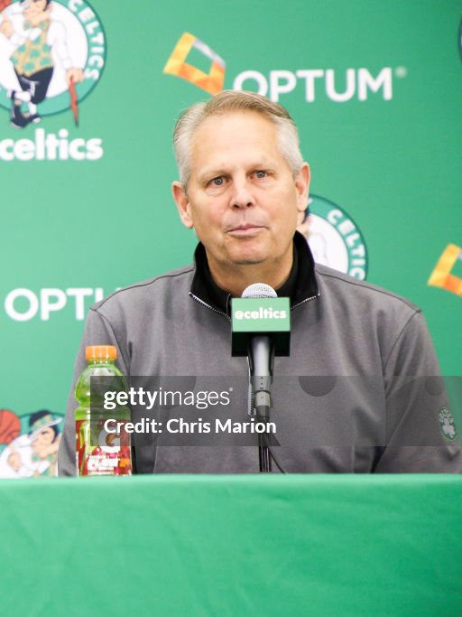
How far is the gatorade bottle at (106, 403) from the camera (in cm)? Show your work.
Edges: (101, 344), (104, 475)
True size parallel to the image plane ≈ 16.3 cm
Size in pixels = √((104 - 101)² + (475 - 344)²) = 131 px
Focal length ≈ 4320 px
Depth = focal length × true size / size in pixels = 4320 × 16.3 / 131 = 537.5 cm
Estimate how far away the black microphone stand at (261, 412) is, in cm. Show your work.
Edges: (261, 335), (261, 472)
True size parallel to the image plane ≈ 16.7 cm
Size in pixels = 472 - 335 = 137 px
Depth = focal length × true size / size in pixels = 4320 × 16.7 / 137 = 526.6 cm
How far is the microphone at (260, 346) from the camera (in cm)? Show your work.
Edges: (260, 283), (260, 472)
True size parallel to the image plane ≈ 23.1 cm
Size in pixels = 472 - 283 = 189 px
Depth = focal length × true size / size in pixels = 4320 × 23.1 / 189 = 528.0 cm
